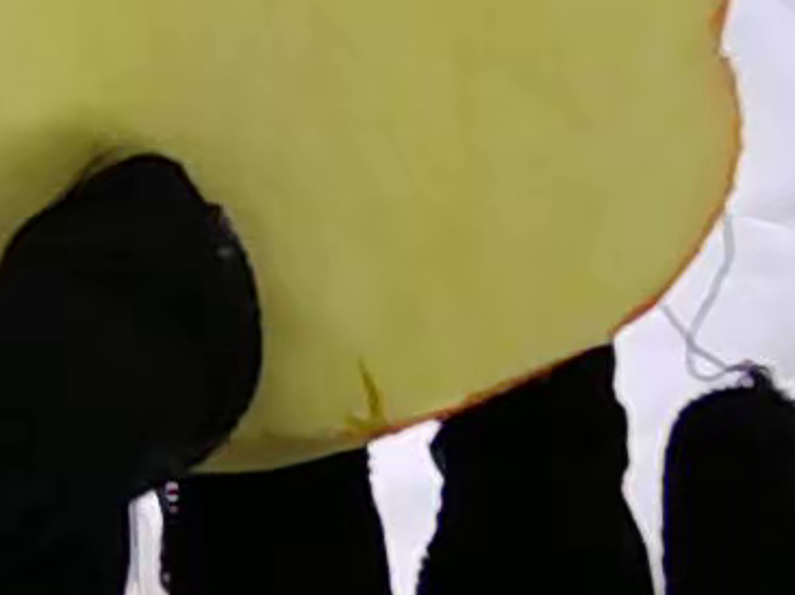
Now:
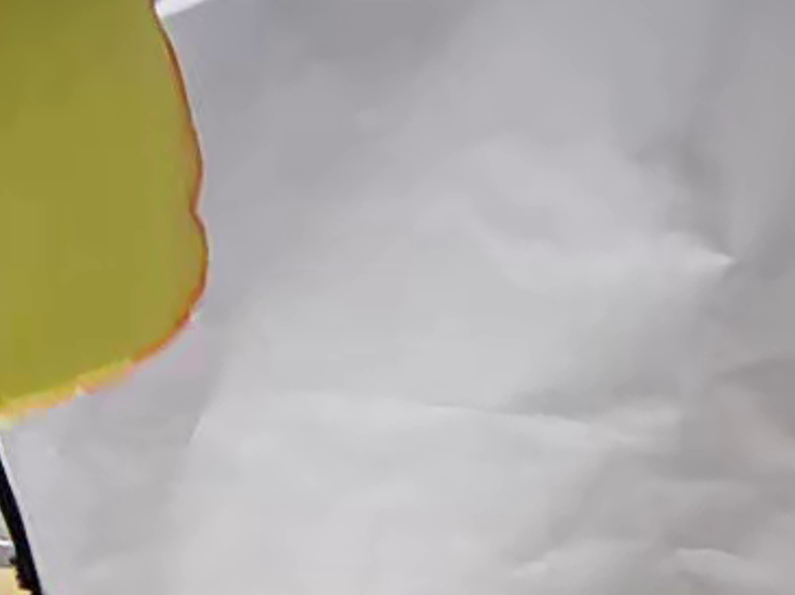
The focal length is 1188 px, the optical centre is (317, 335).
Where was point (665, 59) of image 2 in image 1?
out of view
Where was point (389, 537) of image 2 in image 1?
hidden
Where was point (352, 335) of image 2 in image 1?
hidden
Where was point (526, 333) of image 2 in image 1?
[789, 125]
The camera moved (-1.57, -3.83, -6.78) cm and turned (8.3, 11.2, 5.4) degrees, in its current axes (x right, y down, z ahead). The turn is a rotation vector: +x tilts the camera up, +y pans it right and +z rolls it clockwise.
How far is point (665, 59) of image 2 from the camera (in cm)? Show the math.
Match in image 1: out of view, so can't triangulate
Estimated depth ≈ 77.7 cm
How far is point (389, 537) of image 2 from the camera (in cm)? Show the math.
Match in image 1: hidden, so can't triangulate
Estimated depth ≈ 95.1 cm
